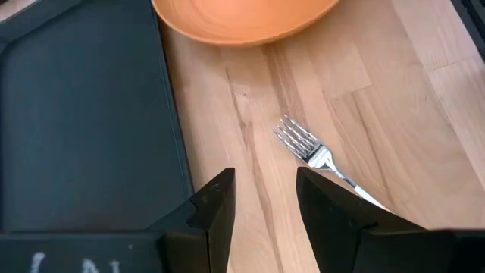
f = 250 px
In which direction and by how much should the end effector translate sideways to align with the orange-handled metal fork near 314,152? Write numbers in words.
right: two inches
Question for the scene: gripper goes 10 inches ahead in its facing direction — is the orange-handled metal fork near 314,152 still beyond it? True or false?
false
